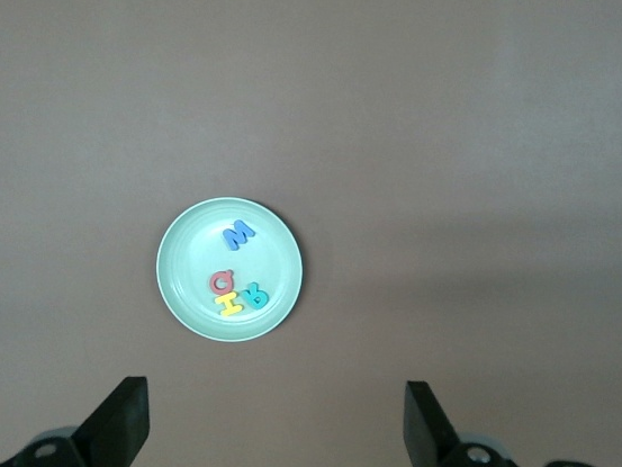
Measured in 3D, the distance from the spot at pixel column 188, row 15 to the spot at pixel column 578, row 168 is 0.568 m.
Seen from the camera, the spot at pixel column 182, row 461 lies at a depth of 0.646 m.
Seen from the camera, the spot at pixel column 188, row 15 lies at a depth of 0.581 m.
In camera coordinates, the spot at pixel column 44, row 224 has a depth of 0.610 m.
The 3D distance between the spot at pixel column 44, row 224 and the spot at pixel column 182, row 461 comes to 0.404 m.
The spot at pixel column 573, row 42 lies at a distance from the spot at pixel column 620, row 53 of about 0.064 m.
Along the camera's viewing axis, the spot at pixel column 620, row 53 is 0.582 m out.
